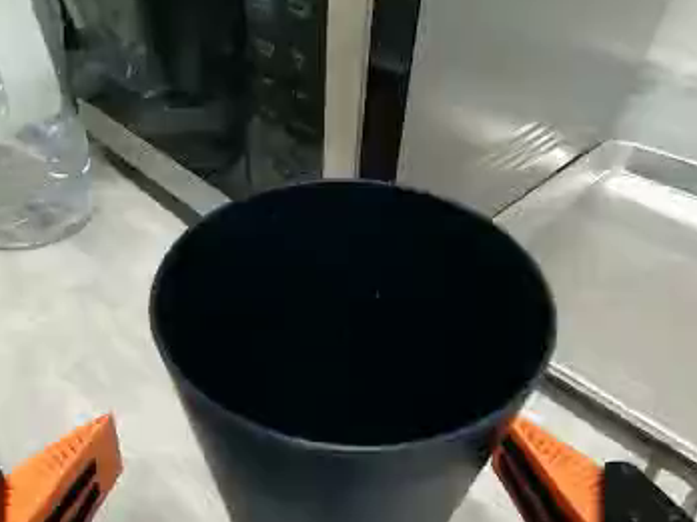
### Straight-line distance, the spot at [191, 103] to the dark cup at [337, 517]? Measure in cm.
roughly 29.2 centimetres

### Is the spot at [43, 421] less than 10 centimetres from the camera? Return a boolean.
false

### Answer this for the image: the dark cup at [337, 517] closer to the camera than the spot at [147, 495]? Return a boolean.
true

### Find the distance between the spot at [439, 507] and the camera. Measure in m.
roughly 0.111 metres

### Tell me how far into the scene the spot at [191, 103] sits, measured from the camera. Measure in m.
roughly 0.322 metres

